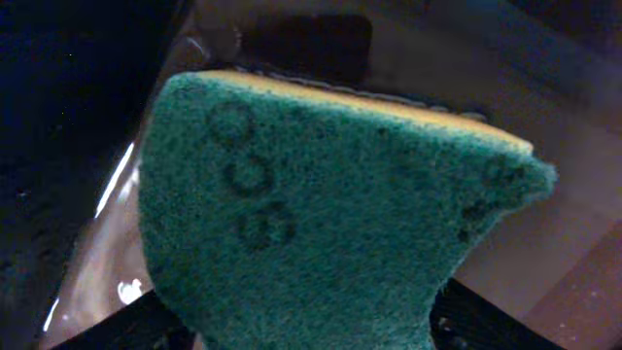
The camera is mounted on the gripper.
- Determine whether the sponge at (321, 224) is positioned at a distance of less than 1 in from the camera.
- No.
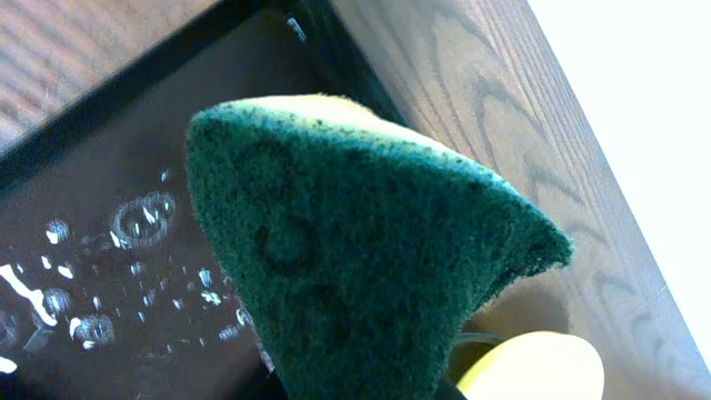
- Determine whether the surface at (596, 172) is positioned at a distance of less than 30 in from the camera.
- Yes.
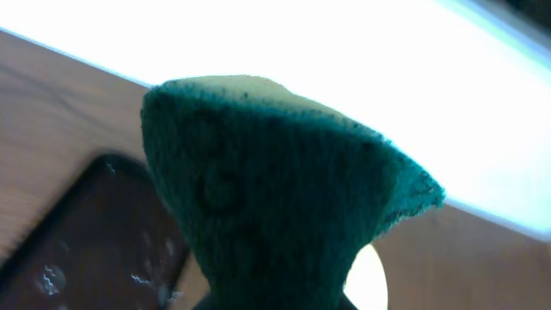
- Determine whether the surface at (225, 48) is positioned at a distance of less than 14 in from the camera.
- No.
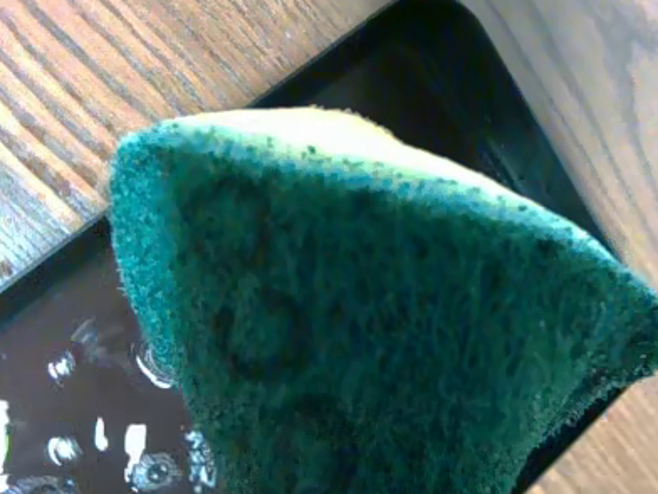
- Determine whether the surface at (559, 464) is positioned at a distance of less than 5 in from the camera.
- No.
